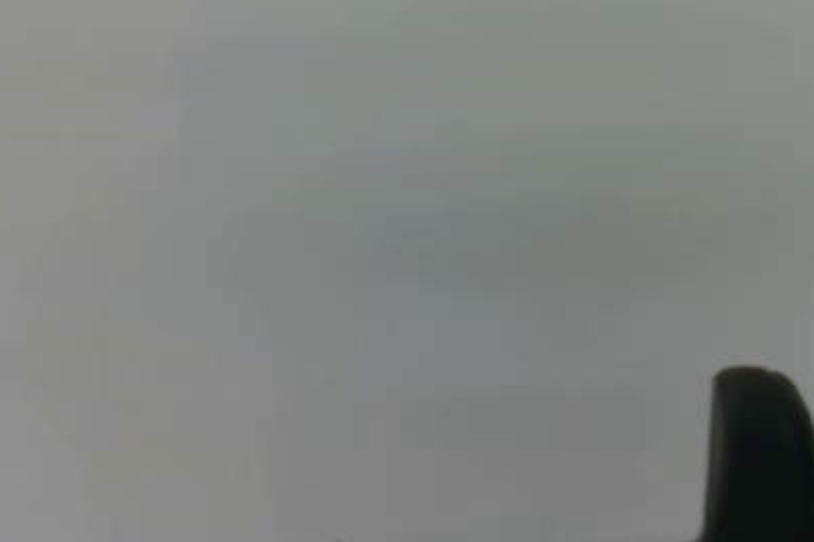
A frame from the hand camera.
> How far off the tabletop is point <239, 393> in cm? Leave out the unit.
0.0
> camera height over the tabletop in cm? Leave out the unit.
47.5
